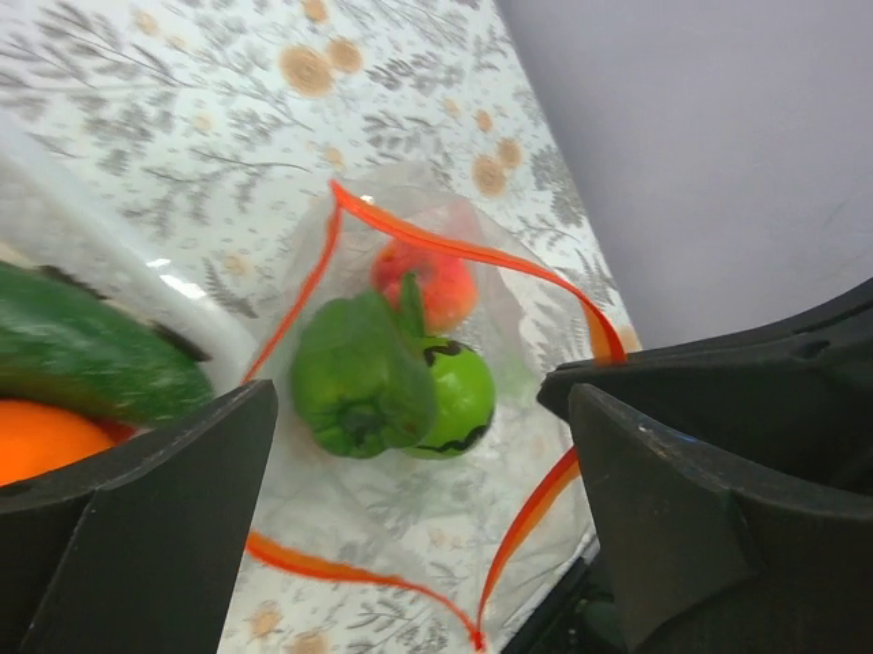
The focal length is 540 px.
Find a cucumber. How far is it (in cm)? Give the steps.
Pixel: (77, 354)
Edges: (86, 415), (111, 306)
Span in the image = √((111 - 86)² + (415 - 306)²) = 112 px
True span ≈ 4.4 cm
Distance from the camera = focal length · true span / span in the image = 540 · 4.4 / 112 = 21.2 cm
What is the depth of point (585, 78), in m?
0.538
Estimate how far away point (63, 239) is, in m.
0.218
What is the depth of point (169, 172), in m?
0.331
